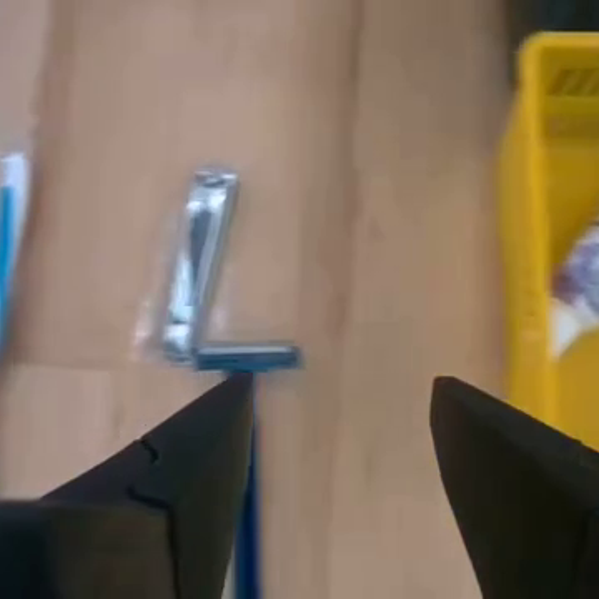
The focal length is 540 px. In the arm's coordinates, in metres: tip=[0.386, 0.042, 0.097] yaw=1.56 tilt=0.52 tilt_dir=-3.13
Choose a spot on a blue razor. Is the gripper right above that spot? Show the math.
Blue razor: pixel (243, 356)
Spot straight below the gripper: (333, 393)
Gap right in the picture ≈ -0.034 m
Gap up in the picture ≈ 0.015 m
Picture right, in the arm's axes = (cos(yaw), sin(yaw)) = (cos(1.56), sin(1.56)) = (0.011, 1.000)
Picture up, in the arm's axes = (-sin(yaw), cos(yaw)) = (-1.000, 0.011)
Move = gap right × picture right + gap up × picture up = -0.034 × (0.011, 1.000) + 0.015 × (-1.000, 0.011) = (-0.015, -0.034) m
New position = tip + move = (0.386, 0.042) + (-0.015, -0.034) = (0.371, 0.008) m
Length of the move = √((-0.015)² + (-0.034)²) = 0.037 m
Lined up (within 0.02 m)? 0.037 ≥ 0.02, so no
